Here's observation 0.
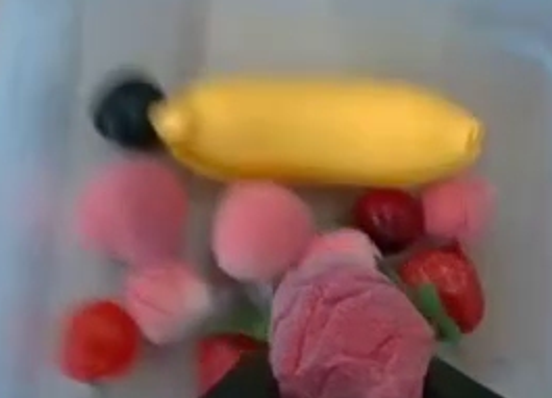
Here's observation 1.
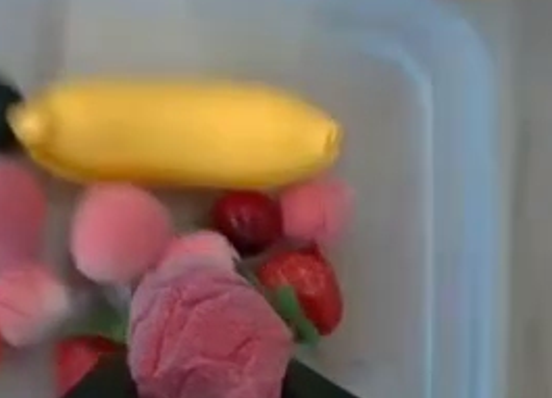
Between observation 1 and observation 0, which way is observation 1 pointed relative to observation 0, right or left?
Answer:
right
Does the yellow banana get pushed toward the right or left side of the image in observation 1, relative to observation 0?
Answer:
left
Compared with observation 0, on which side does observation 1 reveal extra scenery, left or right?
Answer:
right
